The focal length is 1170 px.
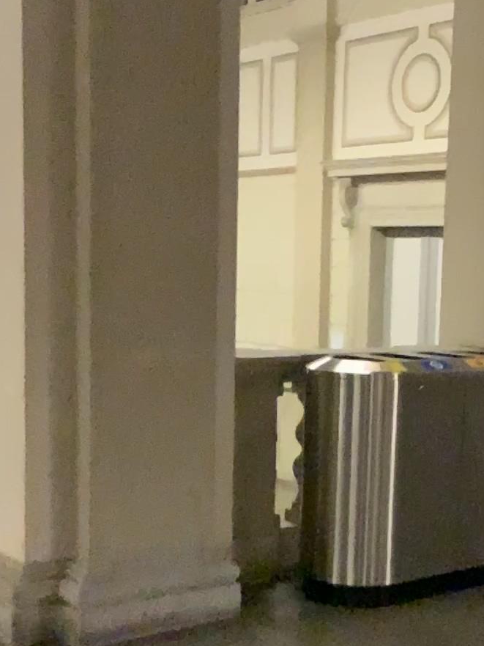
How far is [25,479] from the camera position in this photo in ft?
14.1

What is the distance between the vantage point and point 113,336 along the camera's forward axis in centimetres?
431

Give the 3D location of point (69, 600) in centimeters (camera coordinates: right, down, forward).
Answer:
(-63, 101, 428)

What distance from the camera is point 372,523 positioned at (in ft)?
15.3

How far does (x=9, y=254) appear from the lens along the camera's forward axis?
431 centimetres

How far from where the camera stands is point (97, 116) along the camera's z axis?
14.0 ft

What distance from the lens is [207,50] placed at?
4500 mm

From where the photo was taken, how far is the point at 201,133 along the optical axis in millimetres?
4500

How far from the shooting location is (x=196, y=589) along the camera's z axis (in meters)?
4.53

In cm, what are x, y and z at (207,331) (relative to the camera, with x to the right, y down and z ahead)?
(-13, 3, 457)

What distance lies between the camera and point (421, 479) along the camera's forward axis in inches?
192
